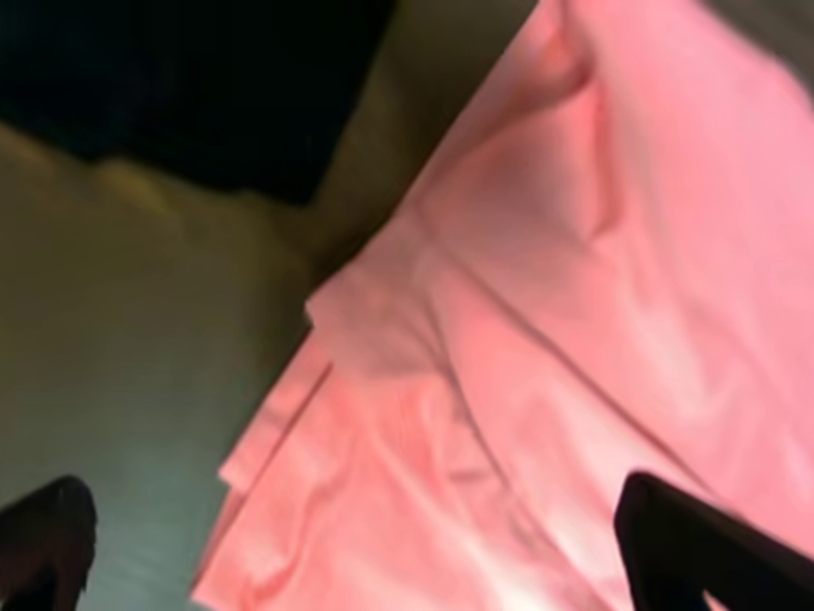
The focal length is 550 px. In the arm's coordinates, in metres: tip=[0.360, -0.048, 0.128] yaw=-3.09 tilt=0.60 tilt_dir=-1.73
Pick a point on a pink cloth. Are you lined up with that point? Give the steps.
Pink cloth: at (602, 314)
Going straight down, the gripper lands at: (298, 430)
Offset right in the picture ≈ 0.137 m
Offset up in the picture ≈ 0.050 m
Picture right, in the arm's axes = (cos(yaw), sin(yaw)) = (cos(-3.09), sin(-3.09)) = (-0.999, -0.052)
Picture up, in the arm's axes = (-sin(yaw), cos(yaw)) = (0.052, -0.999)
Move = offset right × picture right + offset up × picture up = 0.137 × (-0.999, -0.052) + 0.050 × (0.052, -0.999) = (-0.134, -0.057) m
Goal = tip + move = (0.360, -0.048) + (-0.134, -0.057) = (0.226, -0.105) m
Distance to move = √((-0.134)² + (-0.057)²) = 0.146 m
Lined up (within 0.02 m)? 0.146 ≥ 0.02, so no
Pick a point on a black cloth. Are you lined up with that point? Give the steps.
Black cloth: at (202, 85)
Going straight down, the gripper lands at: (298, 430)
Offset right in the picture ≈ -0.044 m
Offset up in the picture ≈ 0.143 m
Picture right, in the arm's axes = (cos(yaw), sin(yaw)) = (cos(-3.09), sin(-3.09)) = (-0.999, -0.052)
Picture up, in the arm's axes = (-sin(yaw), cos(yaw)) = (0.052, -0.999)
Move = offset right × picture right + offset up × picture up = -0.044 × (-0.999, -0.052) + 0.143 × (0.052, -0.999) = (0.051, -0.141) m
Goal = tip + move = (0.360, -0.048) + (0.051, -0.141) = (0.411, -0.189) m
Distance to move = √(0.051² + (-0.141)²) = 0.150 m
Lined up (within 0.02 m)? 0.150 ≥ 0.02, so no
